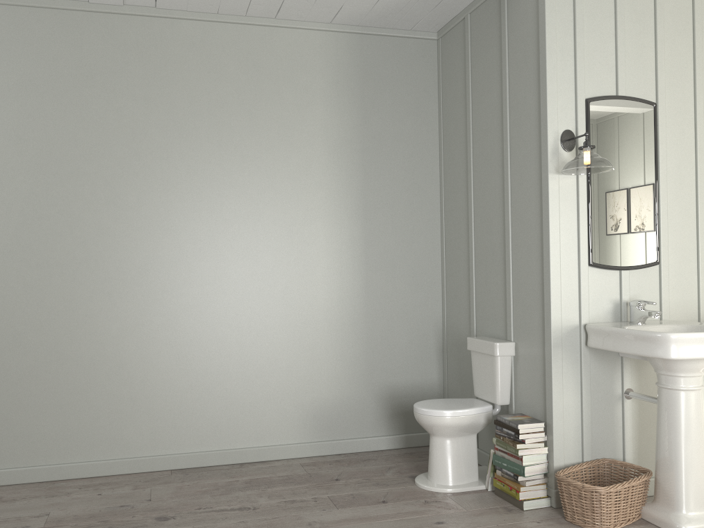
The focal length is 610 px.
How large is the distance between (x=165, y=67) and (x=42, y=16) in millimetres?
736

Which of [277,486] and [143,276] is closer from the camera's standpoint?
[277,486]

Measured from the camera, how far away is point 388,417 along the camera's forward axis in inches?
160

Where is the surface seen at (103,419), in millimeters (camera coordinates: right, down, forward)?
(-1460, 919, 3511)

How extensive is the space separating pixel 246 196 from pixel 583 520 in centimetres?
251

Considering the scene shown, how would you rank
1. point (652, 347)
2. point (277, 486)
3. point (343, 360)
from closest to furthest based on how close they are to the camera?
point (652, 347)
point (277, 486)
point (343, 360)

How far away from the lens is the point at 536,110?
320 cm

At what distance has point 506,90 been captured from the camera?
11.2 feet

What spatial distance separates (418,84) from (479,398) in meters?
2.08

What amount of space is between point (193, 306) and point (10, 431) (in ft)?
4.07

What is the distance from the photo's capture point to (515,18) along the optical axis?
11.0 feet

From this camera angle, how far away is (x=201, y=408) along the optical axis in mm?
3689

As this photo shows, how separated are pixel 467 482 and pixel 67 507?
6.89ft

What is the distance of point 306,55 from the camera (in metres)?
3.94

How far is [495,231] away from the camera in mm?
3576

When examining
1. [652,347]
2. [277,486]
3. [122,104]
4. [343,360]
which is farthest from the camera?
[343,360]

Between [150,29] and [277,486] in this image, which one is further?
[150,29]

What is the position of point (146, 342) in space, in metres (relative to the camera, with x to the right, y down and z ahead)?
(-1.23, 0.47, 3.60)

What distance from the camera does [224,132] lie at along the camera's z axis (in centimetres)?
377

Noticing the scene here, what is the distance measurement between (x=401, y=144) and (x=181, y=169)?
1449 mm

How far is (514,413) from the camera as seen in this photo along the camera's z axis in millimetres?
3403

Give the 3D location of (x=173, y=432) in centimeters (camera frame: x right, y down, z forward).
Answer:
(-108, 102, 363)

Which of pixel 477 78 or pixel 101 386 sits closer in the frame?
pixel 101 386
